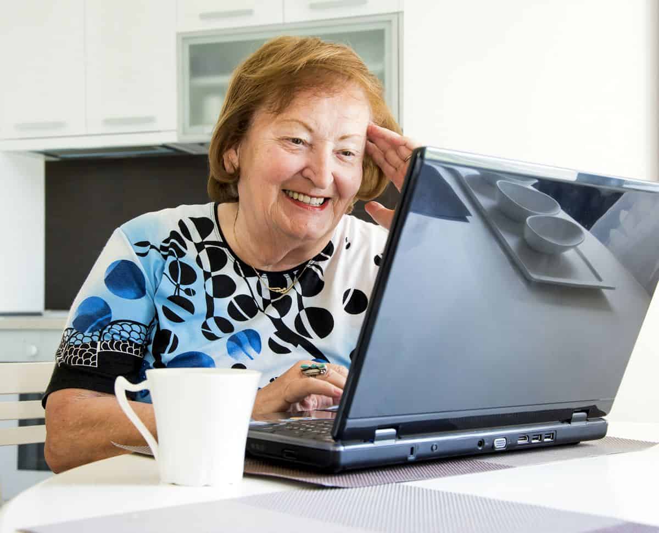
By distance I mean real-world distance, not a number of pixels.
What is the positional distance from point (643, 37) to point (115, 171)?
2.30 m

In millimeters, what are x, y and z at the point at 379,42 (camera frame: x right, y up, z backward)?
(186, 840, -3018)

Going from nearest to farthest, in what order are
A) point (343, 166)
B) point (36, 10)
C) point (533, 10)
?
point (343, 166), point (533, 10), point (36, 10)

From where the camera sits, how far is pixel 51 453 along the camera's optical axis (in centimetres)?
107

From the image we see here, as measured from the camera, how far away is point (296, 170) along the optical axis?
1308 mm

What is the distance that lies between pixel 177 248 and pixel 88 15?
7.81ft

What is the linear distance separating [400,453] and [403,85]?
236 centimetres

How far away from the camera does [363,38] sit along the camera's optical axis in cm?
304

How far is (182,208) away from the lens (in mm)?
1417

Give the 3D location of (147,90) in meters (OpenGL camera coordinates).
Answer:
(-0.74, 0.72, -3.29)

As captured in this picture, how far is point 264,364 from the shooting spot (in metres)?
1.25

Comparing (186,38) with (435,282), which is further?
(186,38)

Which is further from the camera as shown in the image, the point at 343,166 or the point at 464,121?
the point at 464,121

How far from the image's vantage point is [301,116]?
130cm

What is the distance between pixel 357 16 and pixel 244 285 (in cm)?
196

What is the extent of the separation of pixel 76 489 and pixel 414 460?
310 millimetres

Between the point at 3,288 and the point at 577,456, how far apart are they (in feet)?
10.4

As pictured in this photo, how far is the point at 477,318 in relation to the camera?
72cm

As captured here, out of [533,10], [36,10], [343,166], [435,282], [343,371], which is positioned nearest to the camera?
[435,282]

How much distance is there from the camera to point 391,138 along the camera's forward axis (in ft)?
4.48

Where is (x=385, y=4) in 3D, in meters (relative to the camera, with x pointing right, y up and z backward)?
(0.21, 0.97, -2.97)

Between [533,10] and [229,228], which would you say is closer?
[229,228]

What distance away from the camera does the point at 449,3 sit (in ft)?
9.53
